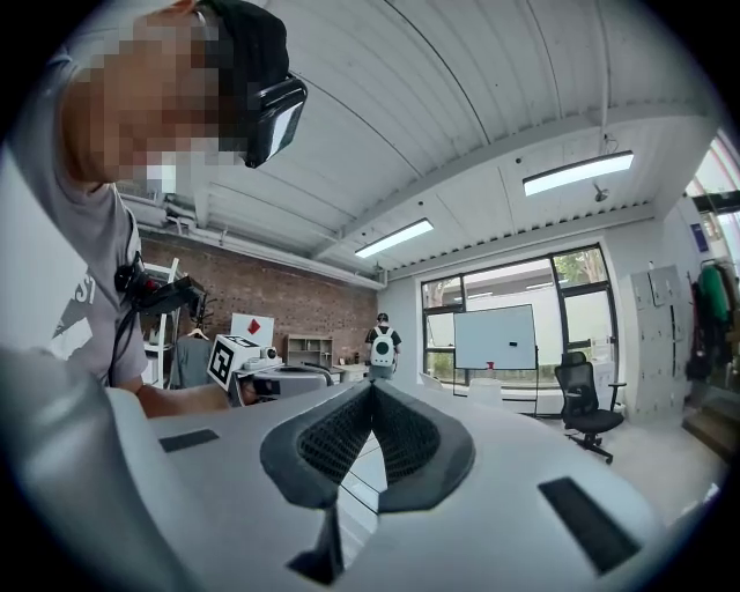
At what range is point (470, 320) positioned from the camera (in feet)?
9.493

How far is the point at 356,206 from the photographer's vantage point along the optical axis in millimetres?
2126

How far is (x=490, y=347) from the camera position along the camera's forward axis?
8.428ft

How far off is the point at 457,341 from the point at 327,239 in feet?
9.728

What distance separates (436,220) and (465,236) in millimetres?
712

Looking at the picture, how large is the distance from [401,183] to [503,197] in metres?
1.275

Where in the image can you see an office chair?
(583,408)

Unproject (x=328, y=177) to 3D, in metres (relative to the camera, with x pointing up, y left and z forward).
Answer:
(1.317, 0.460, 1.673)

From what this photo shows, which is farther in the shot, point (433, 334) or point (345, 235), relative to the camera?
point (433, 334)

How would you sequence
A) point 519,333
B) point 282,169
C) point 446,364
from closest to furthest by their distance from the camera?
point 282,169
point 519,333
point 446,364

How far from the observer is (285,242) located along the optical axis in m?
2.934

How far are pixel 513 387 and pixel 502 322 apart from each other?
122.2 centimetres

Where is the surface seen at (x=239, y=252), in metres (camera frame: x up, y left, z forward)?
(0.709, 2.089, 2.361)

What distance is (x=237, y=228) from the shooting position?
2405mm

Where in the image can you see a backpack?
(378, 346)

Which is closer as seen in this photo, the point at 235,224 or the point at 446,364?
the point at 235,224

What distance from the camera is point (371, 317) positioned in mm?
4541

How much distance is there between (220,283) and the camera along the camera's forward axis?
233.2 centimetres

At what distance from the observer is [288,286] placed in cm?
319.3
